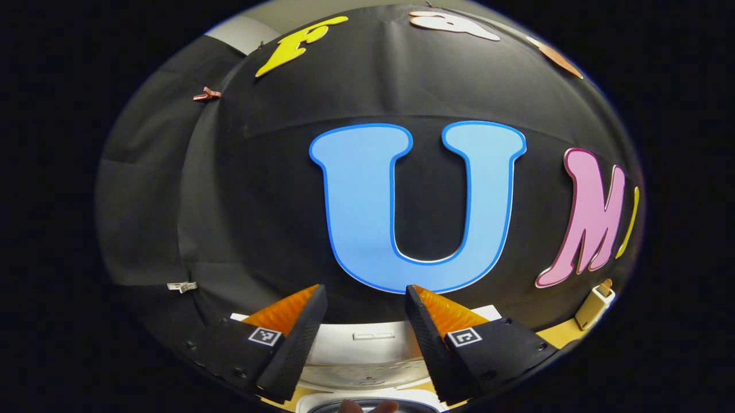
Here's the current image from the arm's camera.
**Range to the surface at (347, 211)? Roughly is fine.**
About 28 cm

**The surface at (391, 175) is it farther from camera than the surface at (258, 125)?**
No

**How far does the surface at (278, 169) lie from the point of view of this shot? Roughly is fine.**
About 33 cm

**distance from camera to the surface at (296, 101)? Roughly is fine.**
About 29 cm

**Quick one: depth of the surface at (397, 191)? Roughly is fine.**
About 26 cm

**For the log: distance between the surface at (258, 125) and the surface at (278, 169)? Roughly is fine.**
About 15 cm

